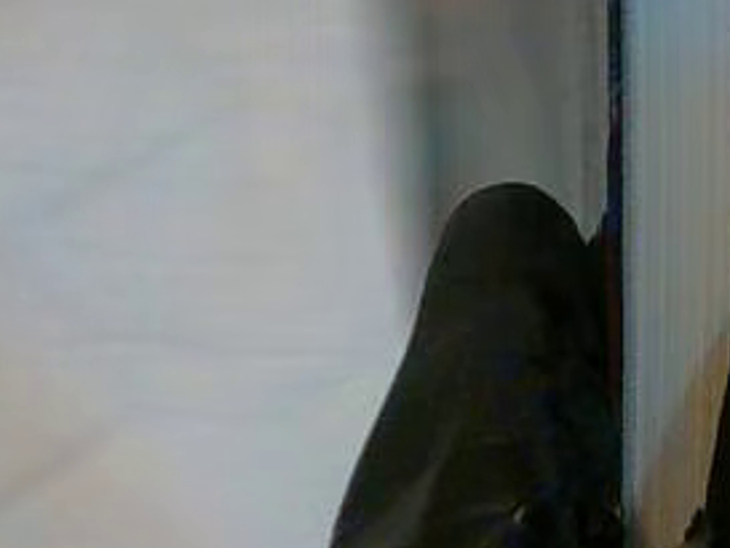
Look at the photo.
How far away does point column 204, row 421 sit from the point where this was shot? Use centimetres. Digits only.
30.9
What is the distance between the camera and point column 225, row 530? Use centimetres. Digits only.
28.9
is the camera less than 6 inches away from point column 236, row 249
Nope
